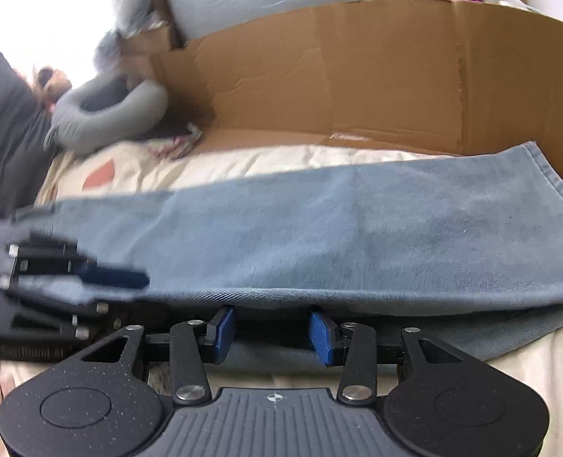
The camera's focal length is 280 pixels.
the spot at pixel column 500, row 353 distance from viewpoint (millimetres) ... 127
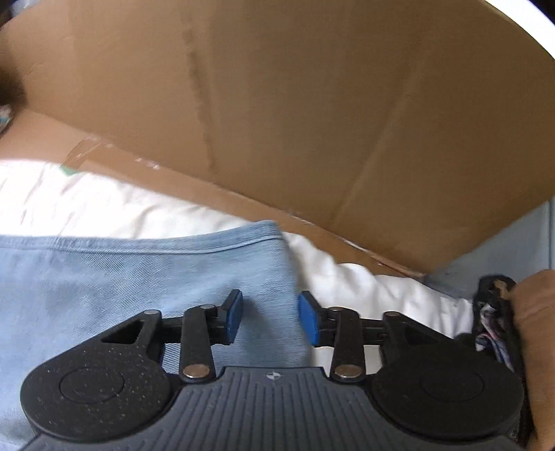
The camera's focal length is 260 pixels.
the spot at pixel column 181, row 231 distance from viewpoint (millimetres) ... 203
